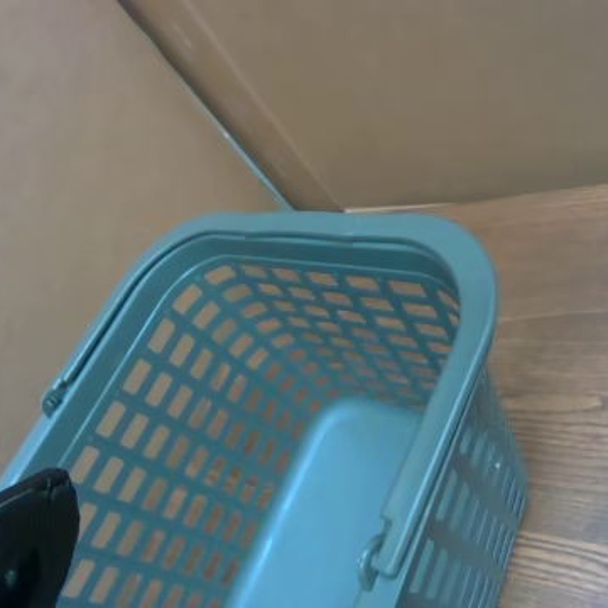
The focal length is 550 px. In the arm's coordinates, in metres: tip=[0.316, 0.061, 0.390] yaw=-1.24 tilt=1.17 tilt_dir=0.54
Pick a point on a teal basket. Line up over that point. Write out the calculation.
Teal basket: pixel (272, 389)
Going straight down, the gripper lands: below the picture
Error right in the picture ≈ -0.232 m
Error up in the picture ≈ 0.228 m
Picture right, in the arm's axes = (cos(yaw), sin(yaw)) = (cos(-1.24), sin(-1.24)) = (0.325, -0.946)
Picture up, in the arm's axes = (-sin(yaw), cos(yaw)) = (0.946, 0.325)
Move = error right × picture right + error up × picture up = -0.232 × (0.325, -0.946) + 0.228 × (0.946, 0.325) = (0.140, 0.294) m
Target = tip + move = (0.316, 0.061) + (0.140, 0.294) = (0.456, 0.355) m
Distance to move = √(0.140² + 0.294²) = 0.326 m
Lined up before moving (within 0.02 m)? 0.326 ≥ 0.02, so no
